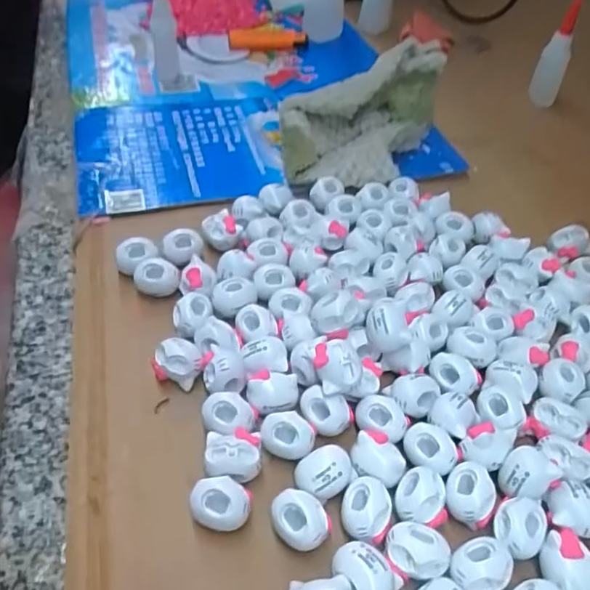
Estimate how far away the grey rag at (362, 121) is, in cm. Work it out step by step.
Edges: (280, 144), (446, 62)
Physical size ≈ 13.6 cm
Apparent size = √((446 - 280)² + (144 - 62)²) = 185 px
Focal length ≈ 580 px
Depth = focal length · physical size / apparent size = 580 · 13.6 / 185 = 42.6 cm
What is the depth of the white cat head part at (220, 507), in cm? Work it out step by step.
Edges: (189, 503), (251, 503)
Physical size ≈ 2.6 cm
Apparent size = 251 - 189 = 62 px
Depth = focal length · physical size / apparent size = 580 · 2.6 / 62 = 24.3 cm
